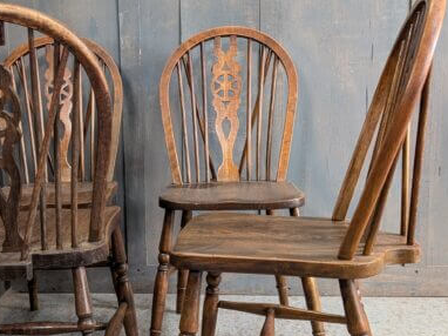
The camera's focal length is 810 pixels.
**What is the maximum extent of the elm chair seat seen at [283, 246]?**
around 41 centimeters

**Checking: how far is the elm chair seat seen at [283, 246] from my camera right now?**
around 138 centimeters

**What distance is the windsor chair seen at [321, 244] from the camera at?**
around 140 centimeters

